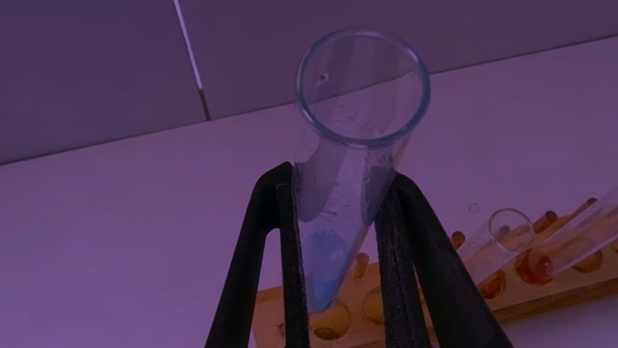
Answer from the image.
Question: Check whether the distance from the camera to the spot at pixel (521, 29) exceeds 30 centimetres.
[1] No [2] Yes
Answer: [2] Yes

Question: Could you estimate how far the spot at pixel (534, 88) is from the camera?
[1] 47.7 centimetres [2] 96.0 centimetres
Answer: [1] 47.7 centimetres

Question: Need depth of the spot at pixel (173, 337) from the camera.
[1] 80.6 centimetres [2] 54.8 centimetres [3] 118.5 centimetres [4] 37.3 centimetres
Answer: [4] 37.3 centimetres

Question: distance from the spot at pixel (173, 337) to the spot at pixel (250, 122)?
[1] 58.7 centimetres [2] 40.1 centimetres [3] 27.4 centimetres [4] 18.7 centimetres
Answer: [4] 18.7 centimetres

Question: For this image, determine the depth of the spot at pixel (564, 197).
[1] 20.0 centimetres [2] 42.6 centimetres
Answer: [2] 42.6 centimetres

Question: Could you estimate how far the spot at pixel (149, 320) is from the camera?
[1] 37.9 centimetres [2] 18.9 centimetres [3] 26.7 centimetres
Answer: [1] 37.9 centimetres

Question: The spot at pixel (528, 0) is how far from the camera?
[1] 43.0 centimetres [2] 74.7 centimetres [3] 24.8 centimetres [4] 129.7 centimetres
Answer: [1] 43.0 centimetres

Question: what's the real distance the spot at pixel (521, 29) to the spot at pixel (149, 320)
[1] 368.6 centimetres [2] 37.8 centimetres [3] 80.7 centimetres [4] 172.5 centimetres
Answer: [2] 37.8 centimetres

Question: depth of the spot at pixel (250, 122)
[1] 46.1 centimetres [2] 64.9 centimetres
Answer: [1] 46.1 centimetres

